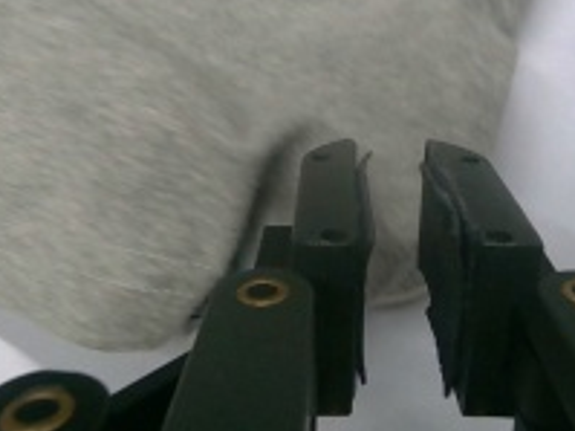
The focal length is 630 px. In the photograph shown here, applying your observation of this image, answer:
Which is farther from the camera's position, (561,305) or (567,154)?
(567,154)

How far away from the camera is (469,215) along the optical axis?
80 mm

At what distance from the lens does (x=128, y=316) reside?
4.76 inches

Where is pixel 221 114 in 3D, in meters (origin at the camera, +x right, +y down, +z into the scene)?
(-0.014, -0.021, 0.131)

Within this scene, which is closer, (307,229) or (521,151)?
(307,229)

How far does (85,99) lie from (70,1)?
3.8 cm

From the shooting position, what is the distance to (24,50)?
0.499ft

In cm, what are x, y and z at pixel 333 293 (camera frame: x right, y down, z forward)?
(0.6, 1.0, 7.8)

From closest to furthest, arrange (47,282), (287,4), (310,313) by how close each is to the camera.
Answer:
(310,313), (47,282), (287,4)

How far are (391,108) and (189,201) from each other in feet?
0.147

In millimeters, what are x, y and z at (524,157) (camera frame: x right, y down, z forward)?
(55, -13, 141)

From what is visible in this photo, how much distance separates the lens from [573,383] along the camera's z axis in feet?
0.202

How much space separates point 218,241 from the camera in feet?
0.400

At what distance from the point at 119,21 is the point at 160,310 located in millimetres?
74

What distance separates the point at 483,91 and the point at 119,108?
0.259 ft

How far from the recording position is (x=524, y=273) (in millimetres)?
74

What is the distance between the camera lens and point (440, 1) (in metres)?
0.143

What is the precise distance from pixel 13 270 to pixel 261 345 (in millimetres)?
81

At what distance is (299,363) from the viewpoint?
0.062m

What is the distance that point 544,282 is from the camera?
73mm

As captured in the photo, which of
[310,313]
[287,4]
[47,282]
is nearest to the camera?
[310,313]

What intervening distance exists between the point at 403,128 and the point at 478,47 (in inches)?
1.25

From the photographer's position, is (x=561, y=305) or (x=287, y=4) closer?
(x=561, y=305)
